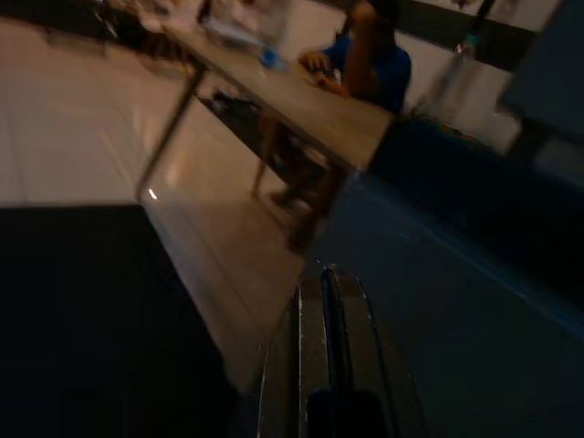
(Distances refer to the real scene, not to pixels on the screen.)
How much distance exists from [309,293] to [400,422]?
3.4 centimetres

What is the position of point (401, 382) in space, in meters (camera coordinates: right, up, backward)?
(0.022, -0.033, -0.072)

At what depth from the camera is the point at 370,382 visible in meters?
0.070

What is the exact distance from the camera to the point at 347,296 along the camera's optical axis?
0.089 metres

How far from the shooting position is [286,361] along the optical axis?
7.6 cm

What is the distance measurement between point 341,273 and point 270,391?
3.7 centimetres

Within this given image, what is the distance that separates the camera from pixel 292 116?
2.945 ft

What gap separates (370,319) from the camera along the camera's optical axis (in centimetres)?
8.3

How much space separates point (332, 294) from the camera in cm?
9.0

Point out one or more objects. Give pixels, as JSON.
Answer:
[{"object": "blue shirt", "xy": [393, 77]}]

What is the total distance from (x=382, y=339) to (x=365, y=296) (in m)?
0.013

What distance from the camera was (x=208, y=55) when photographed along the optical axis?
1.130m

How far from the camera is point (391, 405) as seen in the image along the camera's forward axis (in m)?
0.067

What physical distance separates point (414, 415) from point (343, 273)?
39 millimetres

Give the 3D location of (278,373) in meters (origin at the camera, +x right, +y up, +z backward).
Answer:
(-0.003, -0.033, -0.075)
